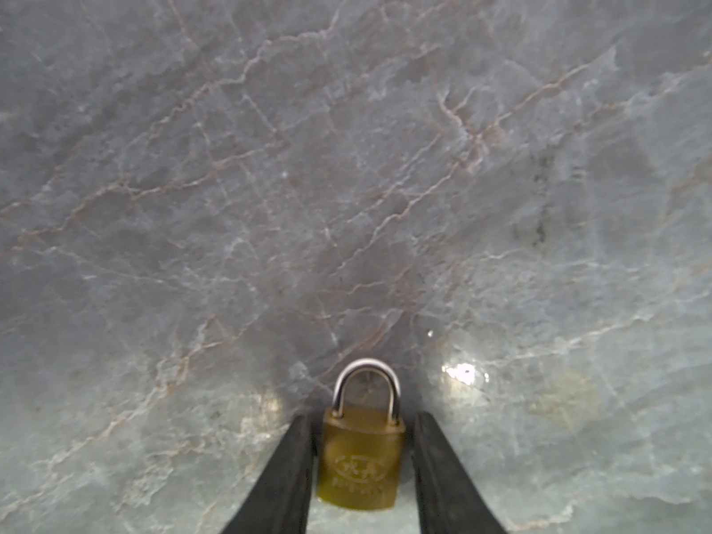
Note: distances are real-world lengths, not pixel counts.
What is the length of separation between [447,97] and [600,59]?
44mm

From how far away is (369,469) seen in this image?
91 mm

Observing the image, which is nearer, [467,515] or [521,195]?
[467,515]

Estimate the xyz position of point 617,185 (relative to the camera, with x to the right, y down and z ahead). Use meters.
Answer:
(0.078, -0.023, 0.088)

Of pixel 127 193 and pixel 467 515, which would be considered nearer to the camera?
pixel 467 515

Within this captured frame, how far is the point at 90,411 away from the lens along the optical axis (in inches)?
3.91

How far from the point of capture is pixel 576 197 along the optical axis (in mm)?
89

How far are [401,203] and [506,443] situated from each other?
3.19 inches

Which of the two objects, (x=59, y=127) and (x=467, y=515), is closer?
(x=467, y=515)

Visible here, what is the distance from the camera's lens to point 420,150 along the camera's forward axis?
87 millimetres

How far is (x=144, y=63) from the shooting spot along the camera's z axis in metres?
0.085

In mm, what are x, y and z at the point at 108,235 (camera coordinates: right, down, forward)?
(-75, -9, 92)

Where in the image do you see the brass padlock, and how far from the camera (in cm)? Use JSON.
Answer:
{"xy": [361, 462], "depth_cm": 9.1}

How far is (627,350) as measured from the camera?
3.71 inches

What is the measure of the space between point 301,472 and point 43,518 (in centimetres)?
10.0

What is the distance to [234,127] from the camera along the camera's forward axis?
0.087m

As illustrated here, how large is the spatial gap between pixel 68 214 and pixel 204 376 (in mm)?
61

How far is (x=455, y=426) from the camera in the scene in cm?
9.8
